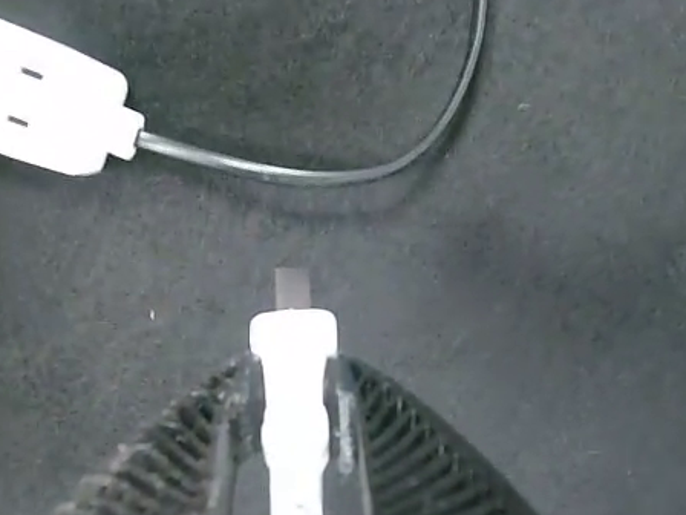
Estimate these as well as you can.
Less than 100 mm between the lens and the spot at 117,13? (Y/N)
N
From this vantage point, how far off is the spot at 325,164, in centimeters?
Estimated at 19.2 cm.
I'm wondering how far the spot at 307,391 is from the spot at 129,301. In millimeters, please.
100 mm
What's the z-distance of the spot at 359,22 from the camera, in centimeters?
About 18.5 cm from the camera.
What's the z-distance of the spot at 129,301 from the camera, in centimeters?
Somewhere near 19.5 cm.
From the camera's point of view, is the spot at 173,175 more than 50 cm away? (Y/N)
N
